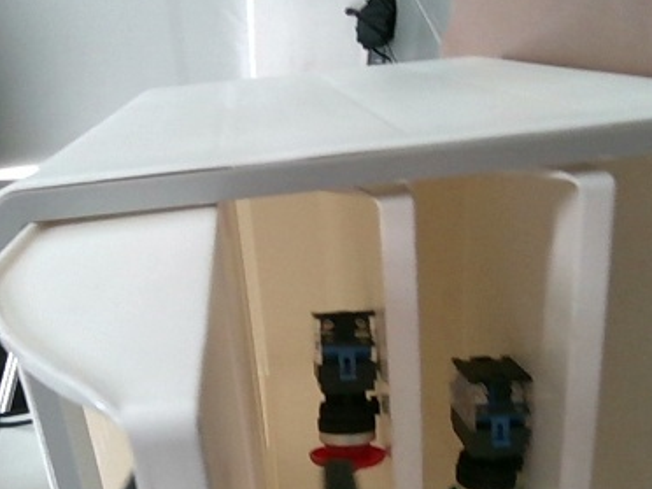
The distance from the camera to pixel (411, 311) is 9.8 in.
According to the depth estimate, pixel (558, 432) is 11.0 in from the camera.
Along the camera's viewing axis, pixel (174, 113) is 14.3 in out.
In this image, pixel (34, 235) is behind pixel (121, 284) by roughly 1.7 in.
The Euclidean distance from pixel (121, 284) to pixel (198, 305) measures 1.1 in.
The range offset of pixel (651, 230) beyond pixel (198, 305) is 5.5 in.
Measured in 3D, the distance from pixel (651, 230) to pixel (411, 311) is 4.7 in.
